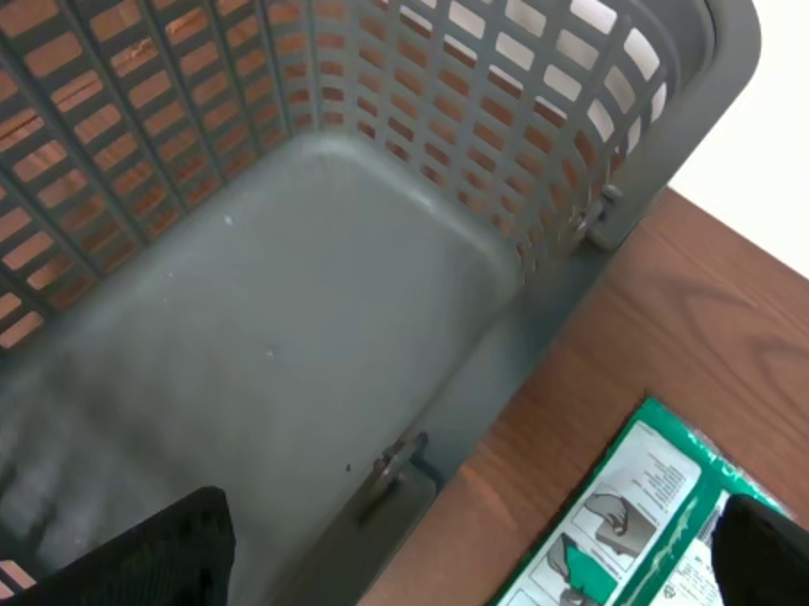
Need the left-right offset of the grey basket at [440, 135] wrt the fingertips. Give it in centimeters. Around 2.9cm to the left.
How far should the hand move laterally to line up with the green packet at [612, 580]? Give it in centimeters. Just about 9.2cm to the right.
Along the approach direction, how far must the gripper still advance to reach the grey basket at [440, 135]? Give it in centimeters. Close to 38.2cm.
